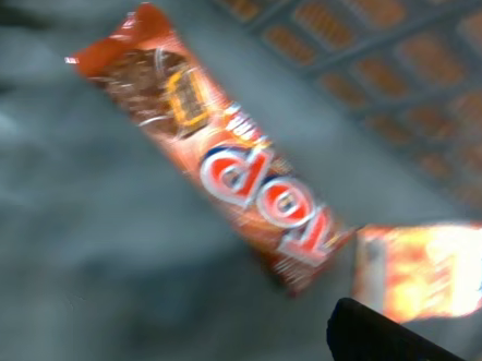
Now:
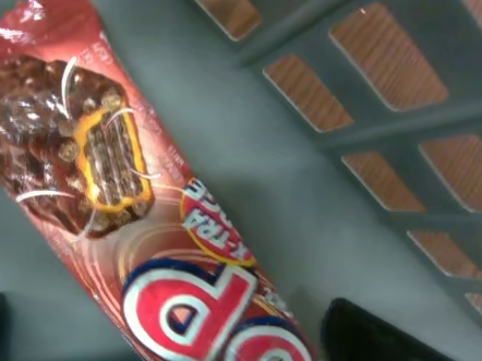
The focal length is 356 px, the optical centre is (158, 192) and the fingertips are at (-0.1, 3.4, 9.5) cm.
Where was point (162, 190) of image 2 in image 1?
[212, 111]
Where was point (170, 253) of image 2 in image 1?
[221, 144]
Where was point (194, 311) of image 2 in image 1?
[237, 174]
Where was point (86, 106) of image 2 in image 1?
[171, 71]
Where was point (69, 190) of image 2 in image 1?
[166, 116]
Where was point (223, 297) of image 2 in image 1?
[252, 165]
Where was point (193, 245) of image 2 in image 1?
[232, 139]
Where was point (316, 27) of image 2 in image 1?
[290, 8]
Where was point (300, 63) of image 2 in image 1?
[282, 29]
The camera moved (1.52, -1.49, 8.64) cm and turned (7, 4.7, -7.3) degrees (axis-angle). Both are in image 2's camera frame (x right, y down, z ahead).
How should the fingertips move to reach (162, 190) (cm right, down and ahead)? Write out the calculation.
Same point in image 1: (212, 111)
Lens distortion: small
With the camera's turn undone = (212, 111) rotated by (-7, -4.7, 7.3) degrees = (189, 162)
Parallax in y = 162 − 190 = -28 px
Pixels from centre = 162 − 192 = -30 px
Depth = (focal length × move down − pixels from centre × move ahead) ÷ parallax = (356 × (-1.49) − (-30) × 8.64) ÷ (-28) = (-530.44 − (-259.2)) ÷ (-28) = -271.24 ÷ (-28) = 9.7 cm
Right of the camera = (x − centre x) × depth ÷ focal length = (162 − 158) × 9.7 ÷ 356 = 0.1 cm
Down from the camera = (y − centre y) × depth ÷ focal length = (190 − 192) × 9.7 ÷ 356 = -0.1 cm
From the fingertips = (right, down, depth) − fingertips = (0.1, -0.1, 9.7) − (-0.1, 3.4, 9.5) = (0.2, -3.5, 0.2) cm
Is that point where the fingertips would close? no
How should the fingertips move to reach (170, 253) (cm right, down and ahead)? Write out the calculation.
Same point in image 1: (221, 144)
Lens distortion: small
With the camera's turn undone = (221, 144) rotated by (-7, -4.7, 7.3) degrees = (194, 194)
Parallax in y = 194 − 253 = -59 px
Pixels from centre = 194 − 192 = 2 px
Depth = (focal length × move down − pixels from centre × move ahead) ÷ parallax = (356 × (-1.49) − 2 × 8.64) ÷ (-59) = (-530.44 − 17.28) ÷ (-59) = -547.72 ÷ (-59) = 9.3 cm
Right of the camera = (x − centre x) × depth ÷ focal length = (170 − 158) × 9.3 ÷ 356 = 0.3 cm
Down from the camera = (y − centre y) × depth ÷ focal length = (253 − 192) × 9.3 ÷ 356 = 1.6 cm
From the fingertips = (right, down, depth) − fingertips = (0.3, 1.6, 9.3) − (-0.1, 3.4, 9.5) = (0.4, -1.8, -0.2) cm
Is that point where the fingertips would close? maybe
